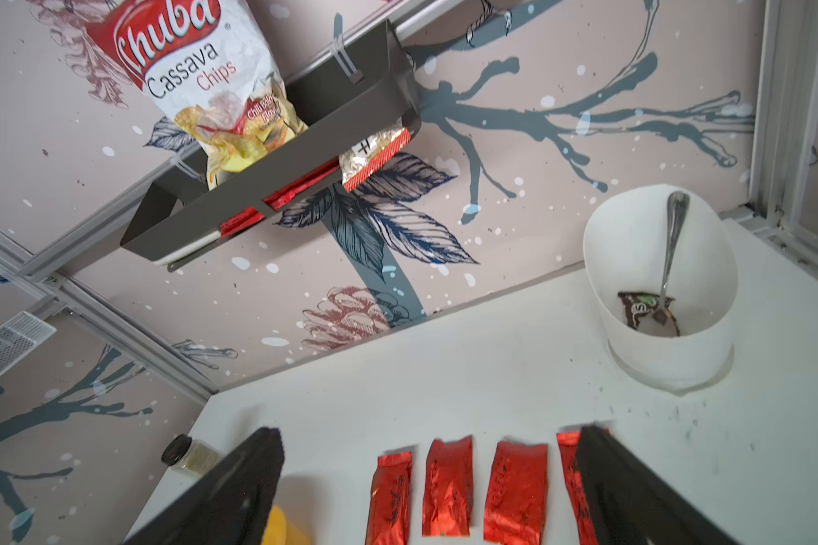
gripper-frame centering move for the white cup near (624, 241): 21.5 cm to the right, 4.3 cm down
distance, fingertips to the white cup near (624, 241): 33.7 cm
